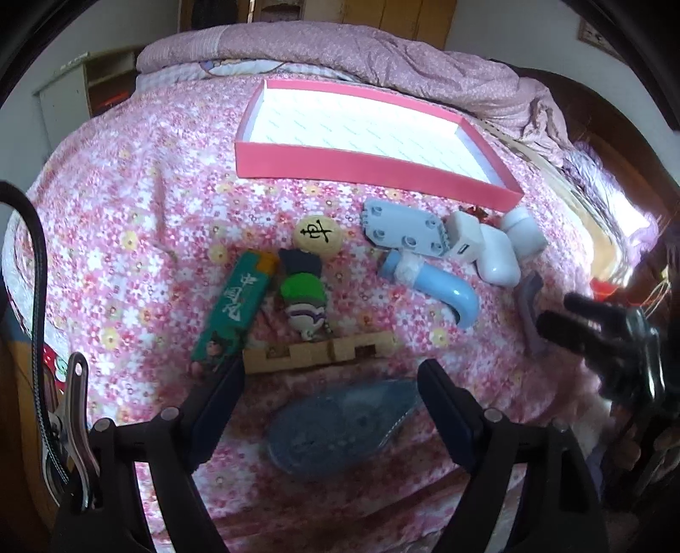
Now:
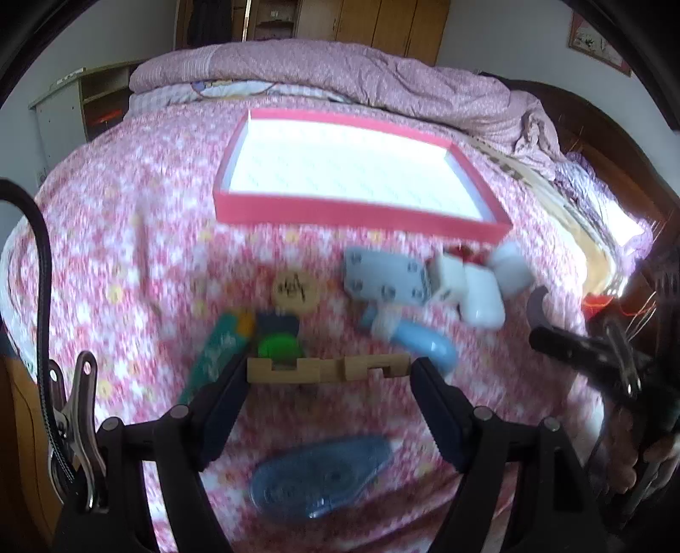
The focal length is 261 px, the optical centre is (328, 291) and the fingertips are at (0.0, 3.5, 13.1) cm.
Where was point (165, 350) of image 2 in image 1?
[180, 294]
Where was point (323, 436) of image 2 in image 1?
[348, 377]
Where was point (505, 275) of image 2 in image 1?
[519, 237]
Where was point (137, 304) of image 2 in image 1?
[153, 250]
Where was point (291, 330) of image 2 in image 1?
[313, 272]
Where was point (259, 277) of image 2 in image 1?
[280, 223]
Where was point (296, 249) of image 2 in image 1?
[316, 199]
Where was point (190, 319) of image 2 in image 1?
[208, 263]
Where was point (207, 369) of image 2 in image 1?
[226, 309]
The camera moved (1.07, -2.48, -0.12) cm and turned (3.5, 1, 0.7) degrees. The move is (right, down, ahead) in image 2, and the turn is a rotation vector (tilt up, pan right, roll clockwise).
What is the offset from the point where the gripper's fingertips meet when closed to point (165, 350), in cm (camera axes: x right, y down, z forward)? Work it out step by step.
Same point in image 1: (180, 294)
Lens distortion: too large to triangulate
Estimated depth ≈ 13.3 cm
Right of the camera ≈ -9.9 cm
Down from the camera ≈ 3.6 cm
Offset = (right, down, depth) - fingertips = (-9.9, 3.6, 13.3) - (0.0, 3.5, 13.1) = (-9.9, 0.1, 0.2) cm
If I closed now, would that point be between the fingertips? no
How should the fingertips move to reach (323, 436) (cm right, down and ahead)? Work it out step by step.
Same point in image 1: (348, 377)
Lens distortion: too large to triangulate
Estimated depth ≈ 12.5 cm
Right of the camera ≈ -0.3 cm
Down from the camera ≈ 7.8 cm
Offset = (right, down, depth) - fingertips = (-0.3, 7.8, 12.5) - (0.0, 3.5, 13.1) = (-0.3, 4.3, -0.6) cm
If I closed now, would that point be between the fingertips? no
